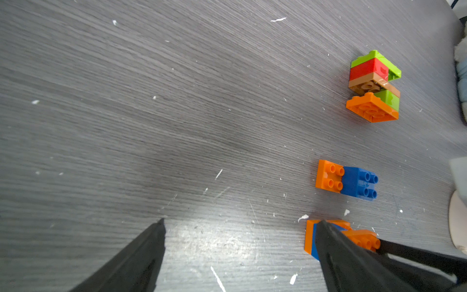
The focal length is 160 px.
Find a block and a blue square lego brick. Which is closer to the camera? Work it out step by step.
Block: pixel (367, 105), depth ≈ 21.6 cm
Blue square lego brick: pixel (359, 179), depth ≈ 18.5 cm
Compare the depths: 18.5 < 21.6
Answer: blue square lego brick
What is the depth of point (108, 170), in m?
0.116
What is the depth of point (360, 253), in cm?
6.8
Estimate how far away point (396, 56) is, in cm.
29.4
